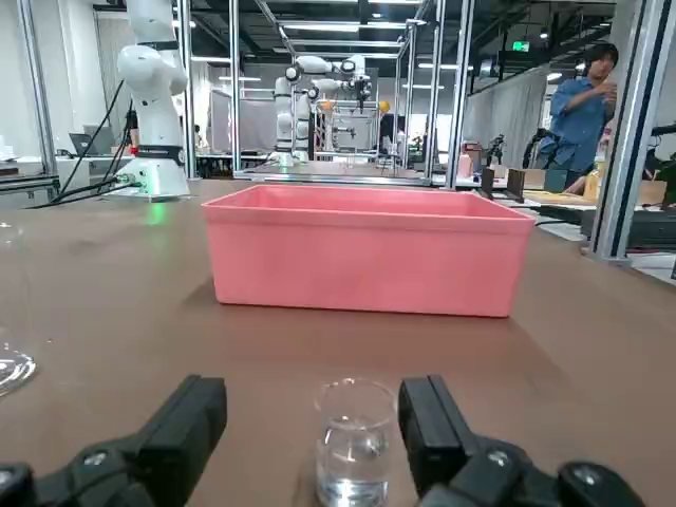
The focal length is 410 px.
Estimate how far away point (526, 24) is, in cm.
512.8
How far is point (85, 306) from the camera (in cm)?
39.7
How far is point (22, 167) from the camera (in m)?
1.905
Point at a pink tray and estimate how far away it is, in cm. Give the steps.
Position in the image: (289, 245)
Edge pixels: (210, 241), (523, 256)
Size in the image = sqrt((523 - 210)**2 + (256 - 241)**2) = 313 px
Real size ~ 29.9 cm
Depth = focal length * real size / size in the image = 410 * 29.9 / 313 = 39.2 cm
